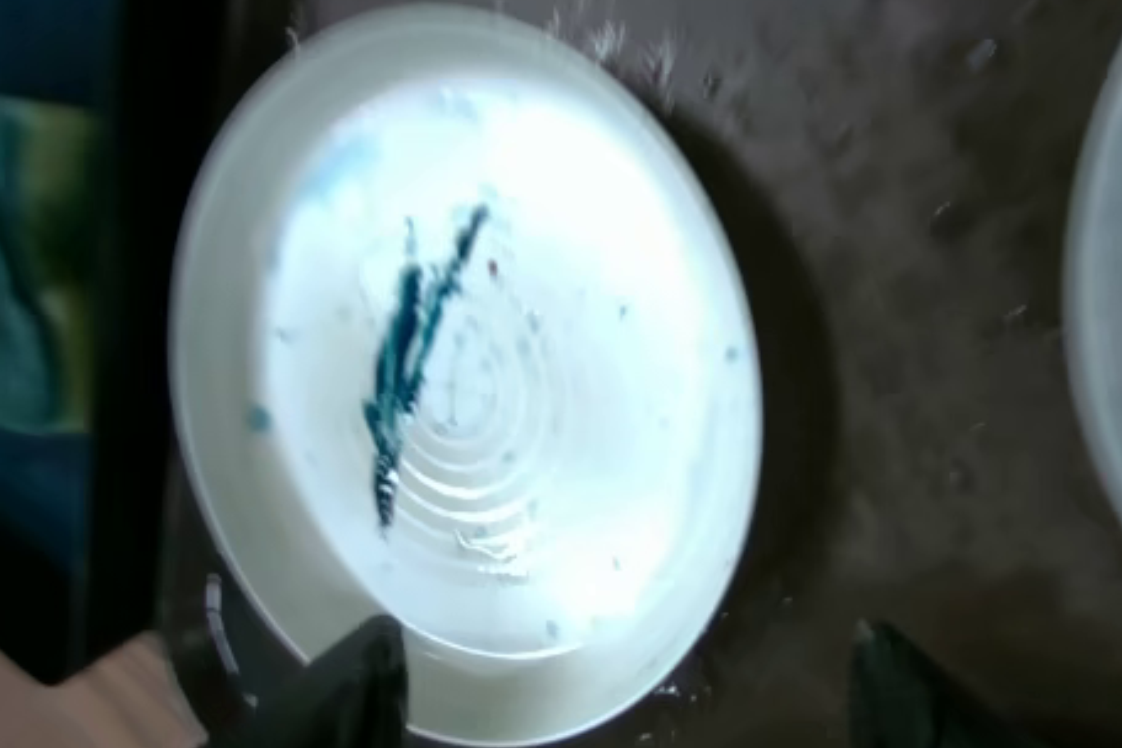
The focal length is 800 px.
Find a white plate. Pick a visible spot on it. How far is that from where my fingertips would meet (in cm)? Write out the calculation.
Where the fingertips would meet: pixel (626, 654), depth: about 9.5 cm
White plate: pixel (434, 156), depth: about 20.9 cm
Forward = object depth - fingertip depth = 20.9 - 9.5 = 11.4 cm
Right of the fingertips: about -5.1 cm
Down from the fingertips: about -8.9 cm
Total distance = sqrt(forward^2 + right^2 + down^2) = sqrt(11.4^2 + (-5.1)^2 + (-8.9)^2) = 15.3 cm
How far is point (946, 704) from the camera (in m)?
0.070
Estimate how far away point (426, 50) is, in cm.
19.4
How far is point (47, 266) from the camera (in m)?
0.268
